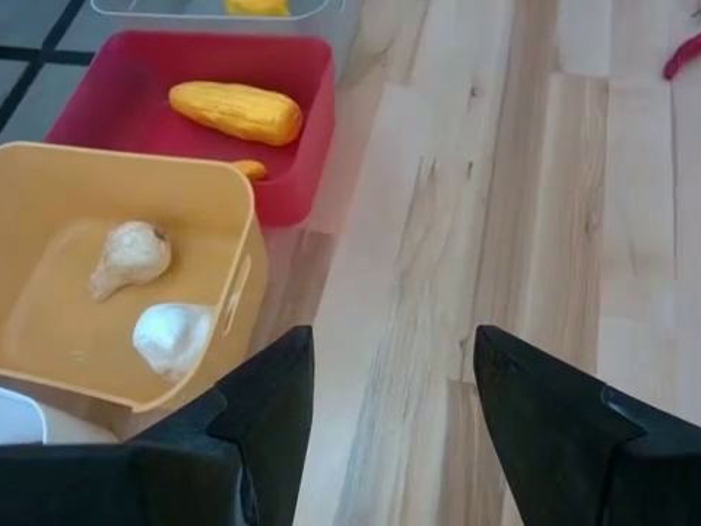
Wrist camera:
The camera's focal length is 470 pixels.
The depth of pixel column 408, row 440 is 27.4cm.
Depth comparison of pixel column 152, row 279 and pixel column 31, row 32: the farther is pixel column 31, row 32.
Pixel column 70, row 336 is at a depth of 32.7cm.
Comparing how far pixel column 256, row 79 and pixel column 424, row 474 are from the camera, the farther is pixel column 256, row 79.
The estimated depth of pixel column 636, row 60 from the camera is 37.6cm.
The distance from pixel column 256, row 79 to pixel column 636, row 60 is 30.3cm.
